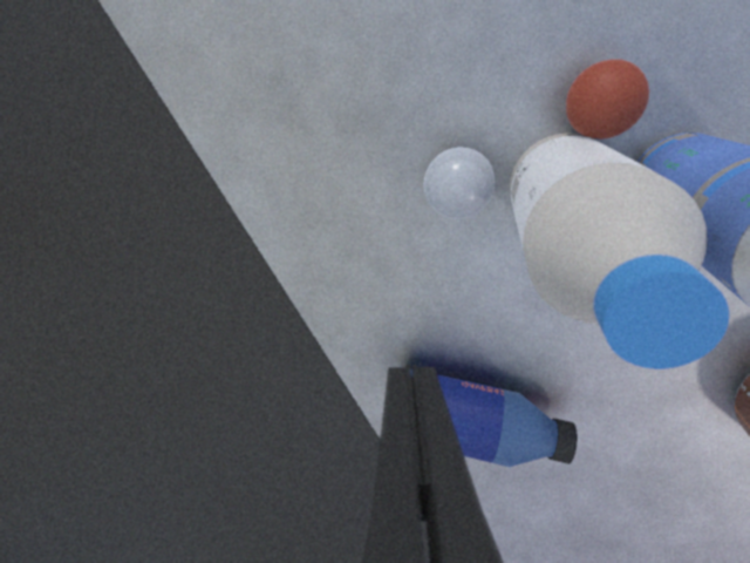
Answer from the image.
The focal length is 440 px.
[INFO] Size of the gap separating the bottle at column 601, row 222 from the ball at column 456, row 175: 1.0 cm
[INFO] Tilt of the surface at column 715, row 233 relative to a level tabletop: 90°
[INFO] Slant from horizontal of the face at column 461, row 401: 64°
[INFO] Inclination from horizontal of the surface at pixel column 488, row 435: 23°
